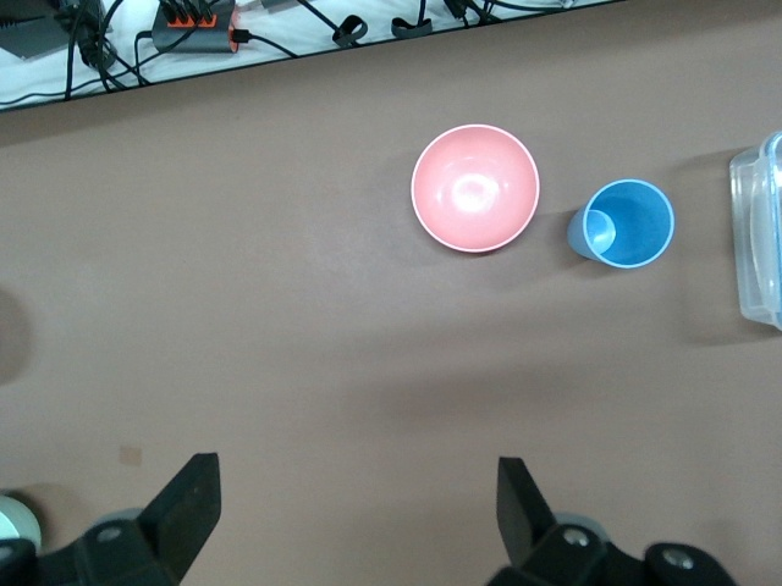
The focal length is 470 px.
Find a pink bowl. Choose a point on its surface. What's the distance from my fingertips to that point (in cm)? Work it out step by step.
Where the fingertips would meet: at (362, 466), depth ≈ 16.4 cm
Pink bowl: at (477, 183), depth ≈ 54.3 cm
Ahead = object depth - fingertip depth = 54.3 - 16.4 = 37.9 cm
Right of the fingertips ≈ 10.6 cm
Down from the fingertips ≈ -18.8 cm
Distance = √(ahead² + right² + down²) = √(37.9² + 10.6² + (-18.8)²) = 43.6 cm
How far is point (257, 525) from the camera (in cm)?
59.6
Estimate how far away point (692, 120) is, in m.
0.534
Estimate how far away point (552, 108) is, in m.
0.546
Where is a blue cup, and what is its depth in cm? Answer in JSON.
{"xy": [623, 228], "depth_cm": 52.4}
